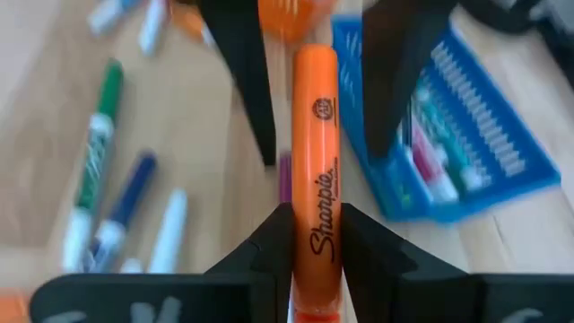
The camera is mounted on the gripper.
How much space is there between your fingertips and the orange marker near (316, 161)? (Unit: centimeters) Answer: That's about 2.3 centimeters.
